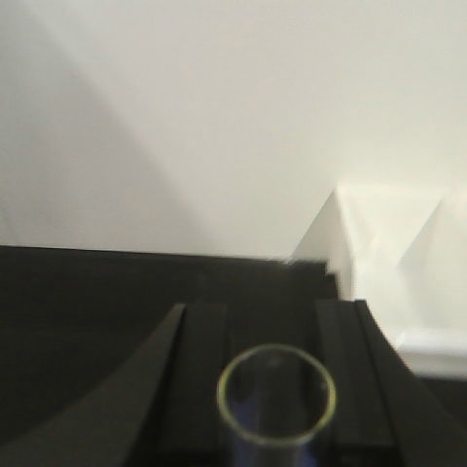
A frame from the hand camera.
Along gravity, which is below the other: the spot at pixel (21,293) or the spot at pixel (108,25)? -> the spot at pixel (21,293)
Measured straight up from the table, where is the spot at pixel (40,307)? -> 0 mm
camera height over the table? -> 375 mm
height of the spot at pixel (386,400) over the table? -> 310 mm
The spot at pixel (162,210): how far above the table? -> 65 mm
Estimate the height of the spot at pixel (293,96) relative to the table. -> 238 mm
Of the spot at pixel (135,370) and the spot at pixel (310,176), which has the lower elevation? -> the spot at pixel (310,176)
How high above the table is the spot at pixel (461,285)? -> 68 mm
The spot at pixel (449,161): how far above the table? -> 167 mm
